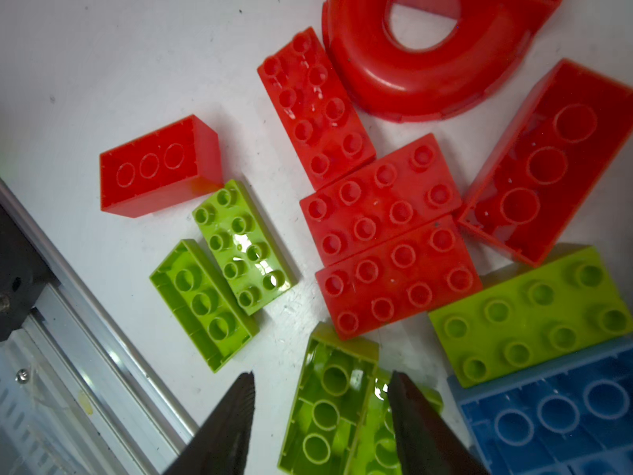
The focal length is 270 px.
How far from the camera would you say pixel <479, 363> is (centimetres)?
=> 10.7 cm.
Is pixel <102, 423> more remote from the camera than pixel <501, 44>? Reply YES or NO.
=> YES.
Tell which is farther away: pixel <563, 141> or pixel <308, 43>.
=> Pixel <308, 43>.
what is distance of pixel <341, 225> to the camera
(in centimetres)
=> 11.8 cm.
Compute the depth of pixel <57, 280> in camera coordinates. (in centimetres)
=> 19.1 cm.
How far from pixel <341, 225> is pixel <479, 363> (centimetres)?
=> 7.7 cm.
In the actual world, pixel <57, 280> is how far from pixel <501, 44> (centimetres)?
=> 28.9 cm.
